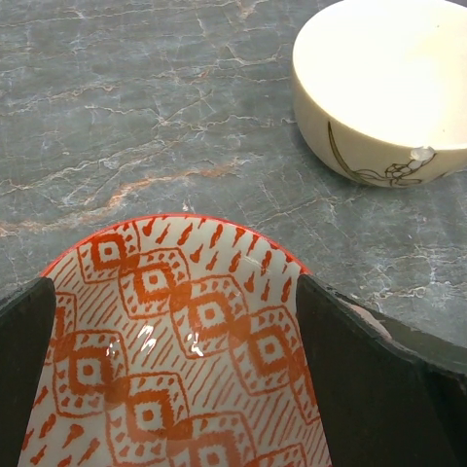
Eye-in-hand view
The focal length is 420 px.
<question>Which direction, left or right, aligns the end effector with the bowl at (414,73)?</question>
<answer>right</answer>
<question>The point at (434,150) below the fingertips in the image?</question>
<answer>No.</answer>
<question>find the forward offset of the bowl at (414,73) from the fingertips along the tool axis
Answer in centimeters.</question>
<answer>15 cm ahead.</answer>
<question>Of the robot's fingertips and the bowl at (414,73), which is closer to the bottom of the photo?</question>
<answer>The robot's fingertips are nearer the bottom of the photo than the bowl at (414,73).</answer>
